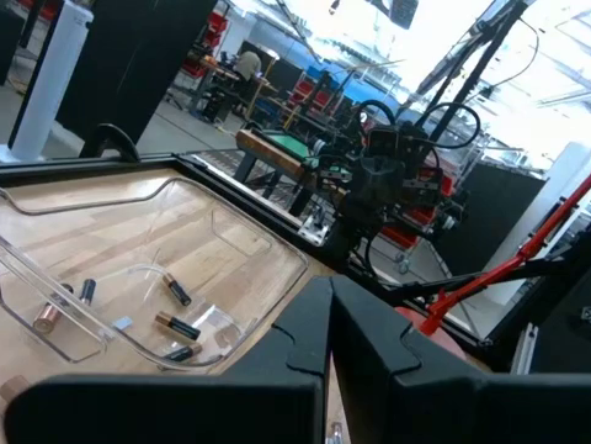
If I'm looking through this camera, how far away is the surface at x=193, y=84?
roughly 5.514 metres

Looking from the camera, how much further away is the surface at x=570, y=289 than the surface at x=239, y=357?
roughly 0.308 metres

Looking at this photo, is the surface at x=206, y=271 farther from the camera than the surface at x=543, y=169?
nope

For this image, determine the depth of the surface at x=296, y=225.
roughly 0.841 metres

